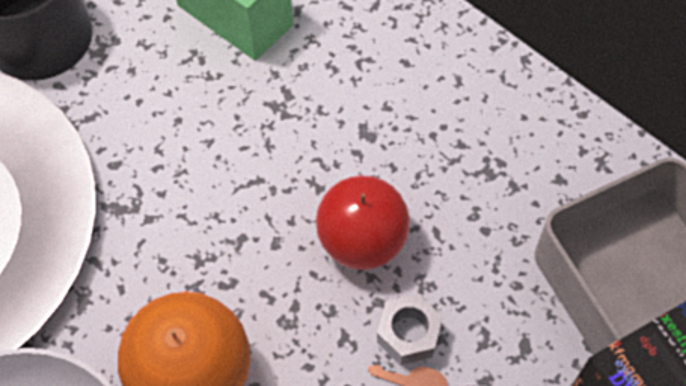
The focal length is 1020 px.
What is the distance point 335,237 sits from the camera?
2.201 feet

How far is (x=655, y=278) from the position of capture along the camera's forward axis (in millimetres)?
703

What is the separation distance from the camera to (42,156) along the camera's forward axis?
2.433 feet

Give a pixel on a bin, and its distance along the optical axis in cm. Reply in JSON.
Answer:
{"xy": [664, 263], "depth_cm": 70.8}

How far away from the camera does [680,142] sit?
179.9cm

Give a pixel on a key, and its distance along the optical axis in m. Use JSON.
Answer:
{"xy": [418, 385], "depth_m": 0.670}

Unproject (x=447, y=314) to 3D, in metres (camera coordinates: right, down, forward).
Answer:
(0.071, 0.082, 0.696)

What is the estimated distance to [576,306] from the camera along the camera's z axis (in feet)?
2.214

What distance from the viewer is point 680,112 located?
5.995 ft

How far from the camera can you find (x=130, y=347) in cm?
61.7

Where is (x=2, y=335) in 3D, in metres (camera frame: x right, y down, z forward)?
(-0.224, 0.093, 0.676)

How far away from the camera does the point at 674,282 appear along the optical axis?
2.301ft
